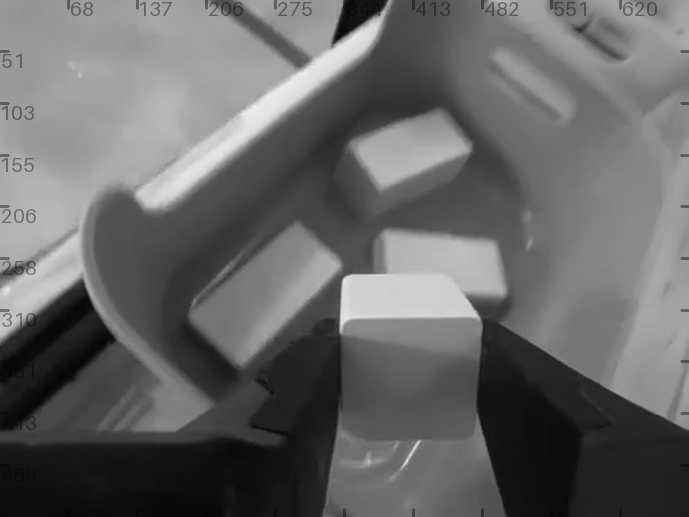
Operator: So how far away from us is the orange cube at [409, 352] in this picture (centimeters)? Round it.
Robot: ~9 cm
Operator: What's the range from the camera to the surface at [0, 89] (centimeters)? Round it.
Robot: ~116 cm
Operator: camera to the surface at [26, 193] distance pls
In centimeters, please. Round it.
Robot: ~106 cm
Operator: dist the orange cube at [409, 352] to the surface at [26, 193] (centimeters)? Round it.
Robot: ~122 cm
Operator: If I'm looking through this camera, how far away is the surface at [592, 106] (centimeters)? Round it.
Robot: ~21 cm
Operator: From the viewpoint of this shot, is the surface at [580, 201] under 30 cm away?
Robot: Yep
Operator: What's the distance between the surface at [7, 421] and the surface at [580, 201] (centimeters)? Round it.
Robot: ~25 cm
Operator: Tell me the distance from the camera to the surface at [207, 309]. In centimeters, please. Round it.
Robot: ~18 cm
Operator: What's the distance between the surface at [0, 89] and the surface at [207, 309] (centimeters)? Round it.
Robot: ~132 cm
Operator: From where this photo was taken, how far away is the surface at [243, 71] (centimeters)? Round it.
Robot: ~138 cm
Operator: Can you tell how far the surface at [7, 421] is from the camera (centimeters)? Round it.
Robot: ~16 cm
